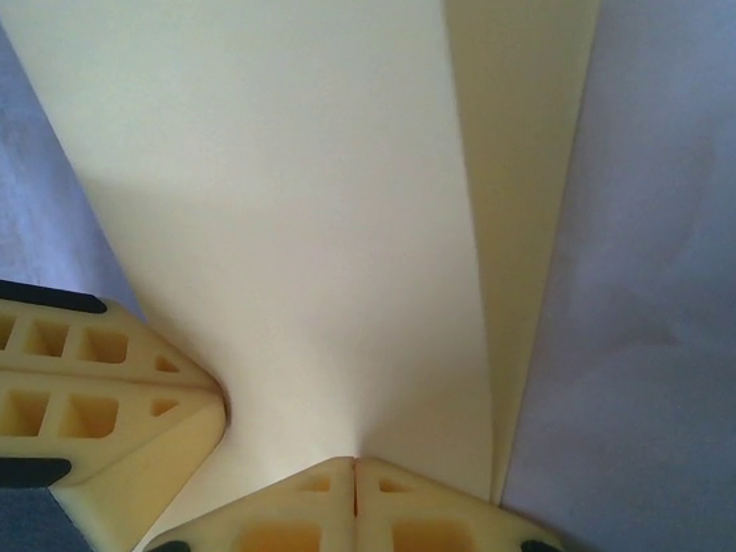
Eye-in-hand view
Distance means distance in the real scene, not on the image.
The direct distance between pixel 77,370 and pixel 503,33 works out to 103 millimeters.
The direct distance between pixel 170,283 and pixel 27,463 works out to 52 millimeters.
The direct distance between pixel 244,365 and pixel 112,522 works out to 40 millimeters.
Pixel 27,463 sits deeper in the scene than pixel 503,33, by 31 millimeters.
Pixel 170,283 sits 129 millimeters from the camera.
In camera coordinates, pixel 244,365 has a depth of 112 millimeters.
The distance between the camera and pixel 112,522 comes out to 101 millimeters.
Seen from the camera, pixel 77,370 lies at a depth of 108 millimeters.
